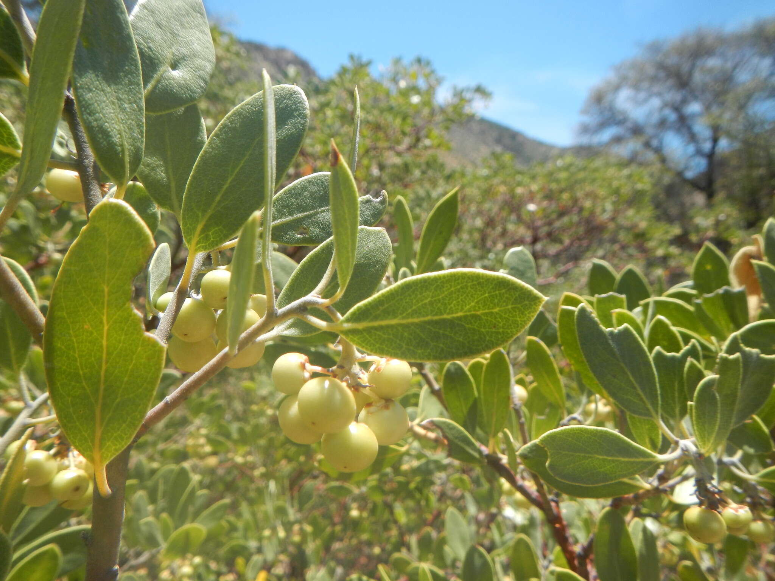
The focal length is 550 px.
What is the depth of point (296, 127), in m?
0.081
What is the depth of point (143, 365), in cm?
6.3
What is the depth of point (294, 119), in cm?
8.1
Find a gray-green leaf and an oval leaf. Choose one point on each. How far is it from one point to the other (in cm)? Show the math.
Gray-green leaf: pixel (442, 315), depth ≈ 6.8 cm
Oval leaf: pixel (101, 336), depth ≈ 6.3 cm
Difference across the image ≈ 4.0 cm
Depth difference = 6.8 - 6.3 = 0.5 cm
Total distance = √(difference across the image² + depth difference²) = √(4.0² + 0.5²) = 4.0 cm
